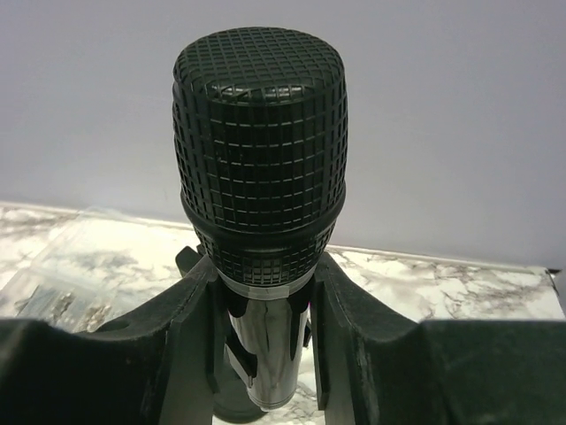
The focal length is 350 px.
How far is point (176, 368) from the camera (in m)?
0.068
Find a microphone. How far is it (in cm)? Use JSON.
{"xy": [260, 105], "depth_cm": 6.8}
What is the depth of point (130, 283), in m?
0.513
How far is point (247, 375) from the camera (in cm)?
15.0
